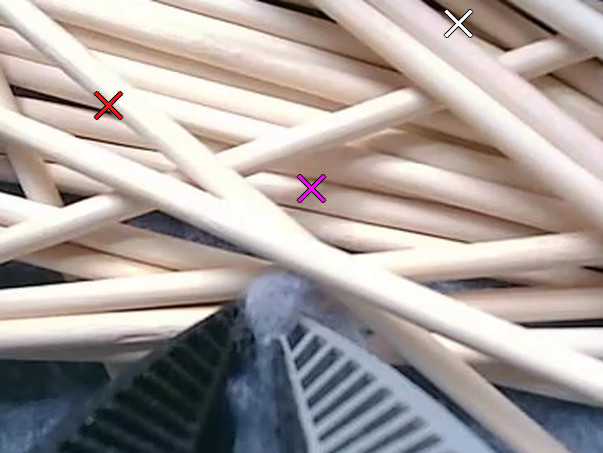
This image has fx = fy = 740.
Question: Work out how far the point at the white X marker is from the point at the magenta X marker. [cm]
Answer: about 4.0 centimeters

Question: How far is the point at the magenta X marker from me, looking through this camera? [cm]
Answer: about 13.3 centimeters

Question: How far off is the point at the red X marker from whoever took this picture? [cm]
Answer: about 12.2 centimeters

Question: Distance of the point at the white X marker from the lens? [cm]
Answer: about 13.2 centimeters

